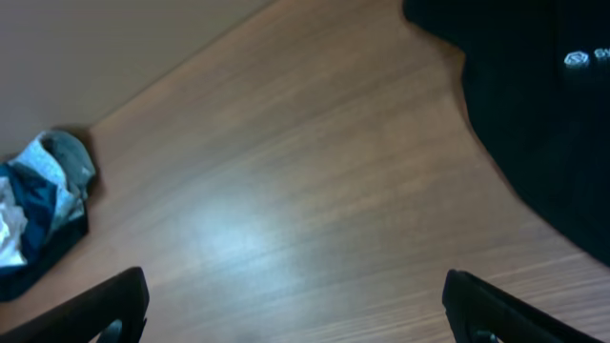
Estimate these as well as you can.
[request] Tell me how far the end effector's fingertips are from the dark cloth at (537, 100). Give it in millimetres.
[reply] Roughly 386 mm.
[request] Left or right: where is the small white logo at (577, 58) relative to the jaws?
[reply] Right.
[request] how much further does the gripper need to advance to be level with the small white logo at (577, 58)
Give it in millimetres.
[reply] Roughly 287 mm.
